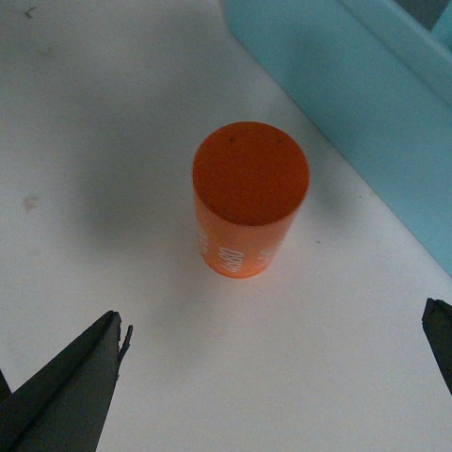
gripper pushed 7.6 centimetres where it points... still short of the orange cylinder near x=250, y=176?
no
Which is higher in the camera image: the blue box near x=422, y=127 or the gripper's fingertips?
the blue box near x=422, y=127
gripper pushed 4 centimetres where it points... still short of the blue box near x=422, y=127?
yes
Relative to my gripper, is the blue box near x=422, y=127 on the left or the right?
right
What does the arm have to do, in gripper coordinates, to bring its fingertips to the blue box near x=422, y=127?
right 7.6 centimetres, then up 2.8 centimetres, then forward 8.6 centimetres
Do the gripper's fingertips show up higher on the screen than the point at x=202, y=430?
yes
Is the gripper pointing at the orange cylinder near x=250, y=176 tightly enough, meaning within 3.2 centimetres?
yes
